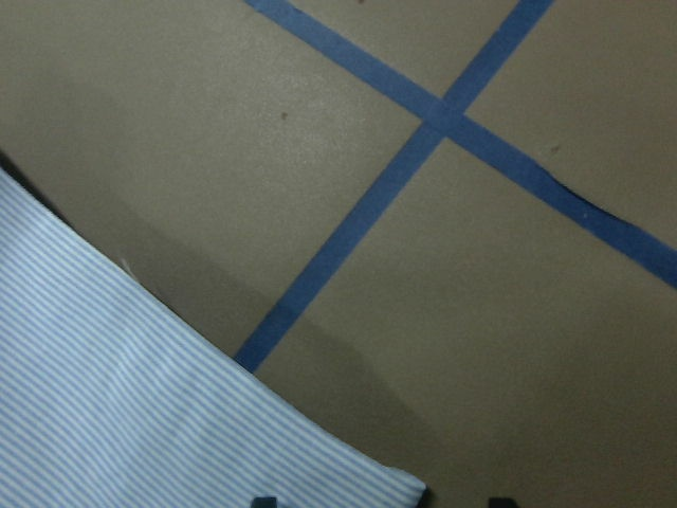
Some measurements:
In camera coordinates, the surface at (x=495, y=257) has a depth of 166mm.
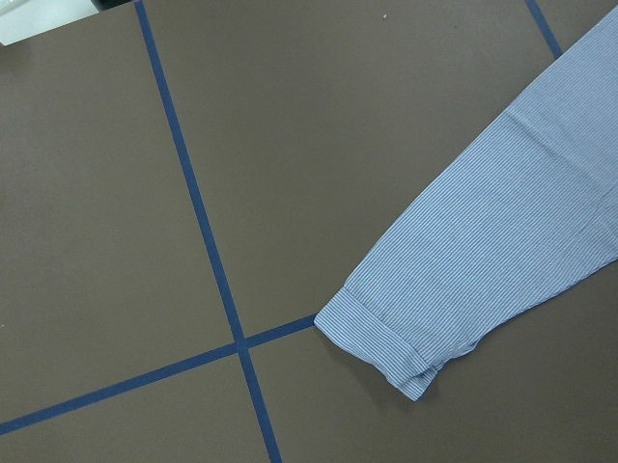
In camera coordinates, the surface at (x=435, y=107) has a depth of 462mm.
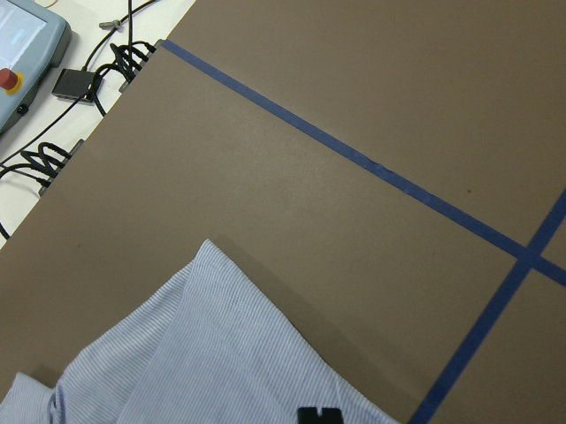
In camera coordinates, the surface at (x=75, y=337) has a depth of 365mm.
